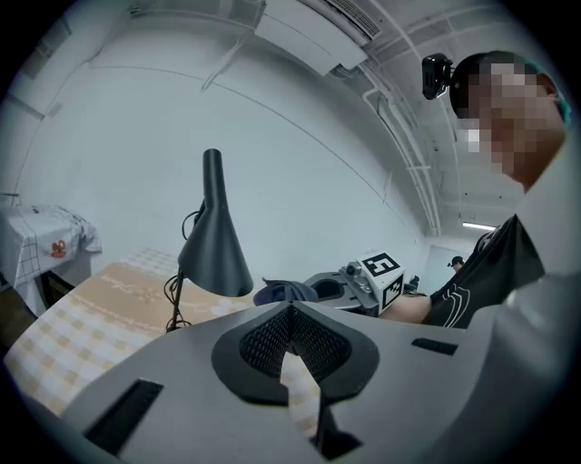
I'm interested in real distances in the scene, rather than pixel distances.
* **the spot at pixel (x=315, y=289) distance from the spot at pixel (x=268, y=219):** 93.0 centimeters.
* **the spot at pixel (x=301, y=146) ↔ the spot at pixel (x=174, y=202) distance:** 115.3 centimeters.
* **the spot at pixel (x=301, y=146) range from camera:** 114.2 centimeters.
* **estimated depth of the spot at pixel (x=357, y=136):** 141.4 centimeters.
